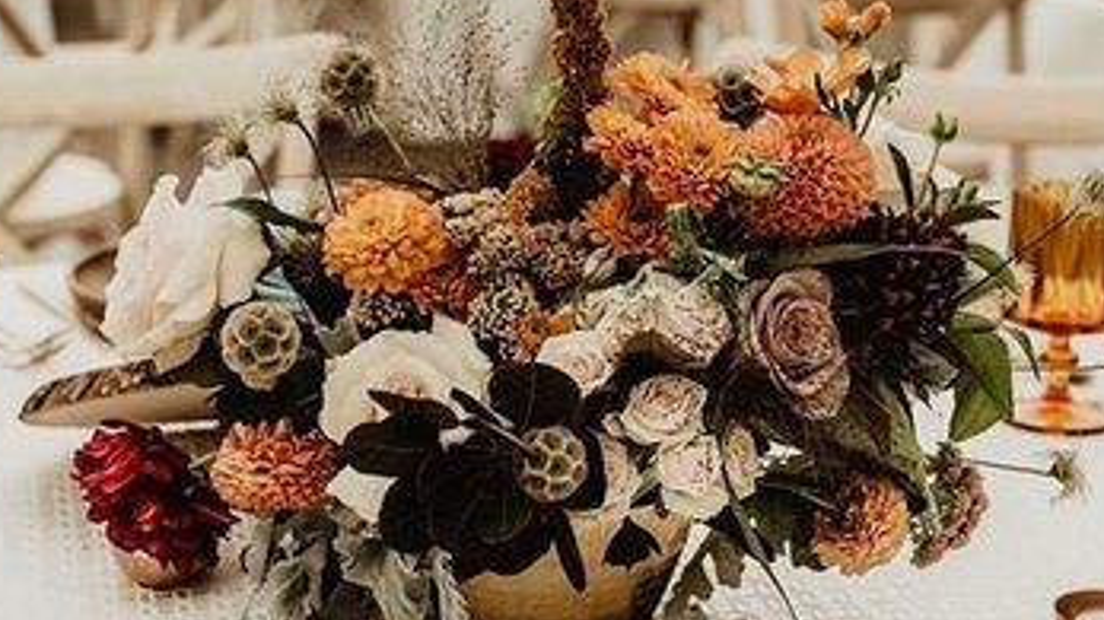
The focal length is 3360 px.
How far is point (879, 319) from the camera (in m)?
1.472
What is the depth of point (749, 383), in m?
1.455
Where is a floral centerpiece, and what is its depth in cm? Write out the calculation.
Position in the image: (583, 332)
Opposite edges: (125, 351), (1010, 300)
Span in pixels = √((1010 - 125)² + (351 - 300)²) = 886 px
Physical span ≈ 39.1 cm
Depth = focal length × physical span / span in pixels = 3360 × 39.1 / 886 = 148.3 cm
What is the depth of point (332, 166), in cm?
158.2
